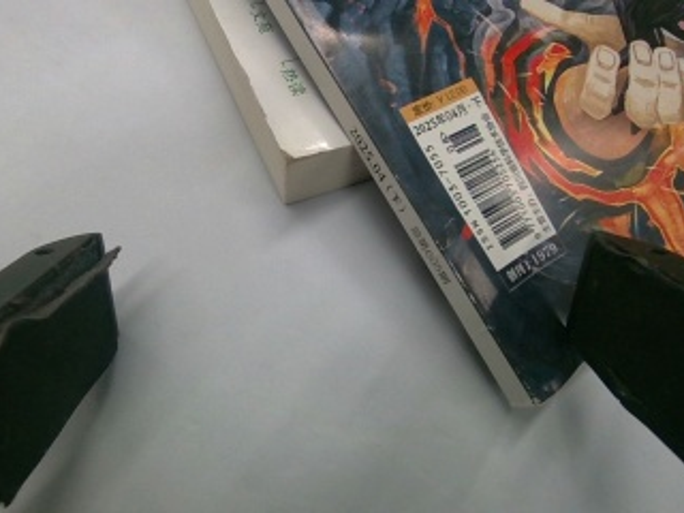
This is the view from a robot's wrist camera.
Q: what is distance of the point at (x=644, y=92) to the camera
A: The point at (x=644, y=92) sits about 12.0 centimetres away.
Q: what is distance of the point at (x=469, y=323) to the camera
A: The point at (x=469, y=323) sits about 10.0 centimetres away.
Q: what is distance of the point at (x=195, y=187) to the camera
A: The point at (x=195, y=187) sits about 11.2 centimetres away.
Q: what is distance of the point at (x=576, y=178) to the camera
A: The point at (x=576, y=178) sits about 10.9 centimetres away.
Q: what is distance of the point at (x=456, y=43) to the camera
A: The point at (x=456, y=43) sits about 10.9 centimetres away.
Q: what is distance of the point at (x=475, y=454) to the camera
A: The point at (x=475, y=454) sits about 9.7 centimetres away.
